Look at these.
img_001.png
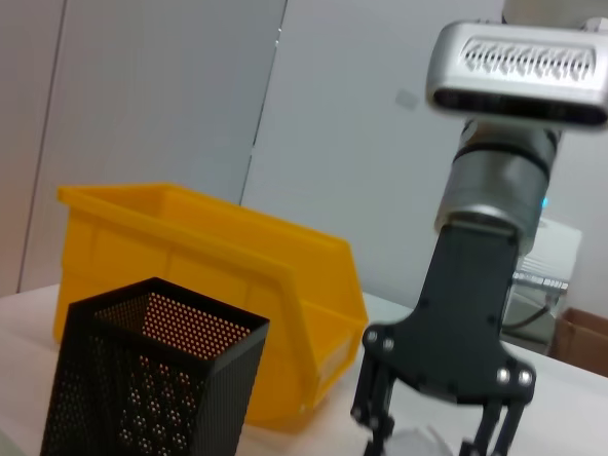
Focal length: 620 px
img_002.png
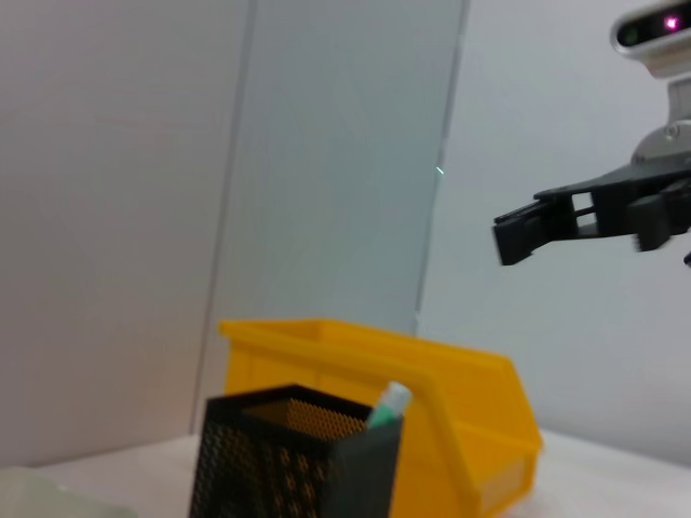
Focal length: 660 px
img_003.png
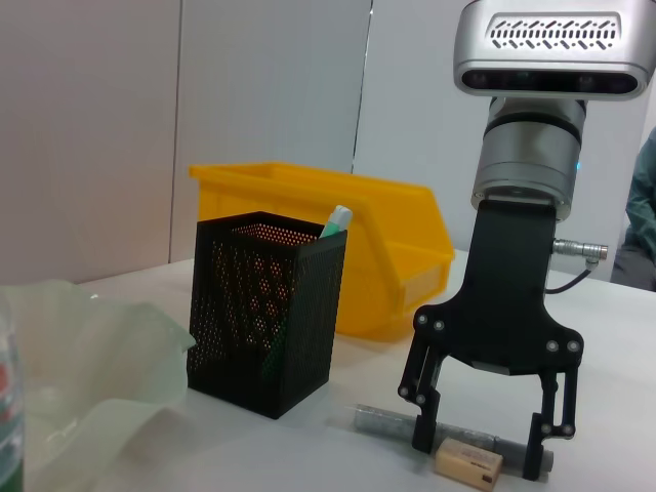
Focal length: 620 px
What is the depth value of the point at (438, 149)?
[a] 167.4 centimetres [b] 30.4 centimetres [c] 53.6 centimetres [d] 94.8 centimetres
[d]
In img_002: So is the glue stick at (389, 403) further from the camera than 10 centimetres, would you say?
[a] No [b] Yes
[b]
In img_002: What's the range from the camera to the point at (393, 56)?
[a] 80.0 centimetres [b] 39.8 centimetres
[a]
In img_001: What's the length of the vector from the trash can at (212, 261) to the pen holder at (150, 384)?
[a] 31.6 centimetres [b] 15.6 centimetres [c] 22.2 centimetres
[b]
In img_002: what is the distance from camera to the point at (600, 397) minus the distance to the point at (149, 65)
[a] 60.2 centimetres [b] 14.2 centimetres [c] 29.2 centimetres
[c]
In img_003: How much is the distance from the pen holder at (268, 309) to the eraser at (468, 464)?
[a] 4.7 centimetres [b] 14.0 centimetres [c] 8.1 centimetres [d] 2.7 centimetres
[b]
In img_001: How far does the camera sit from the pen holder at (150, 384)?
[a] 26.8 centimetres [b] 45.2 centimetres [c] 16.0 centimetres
[a]
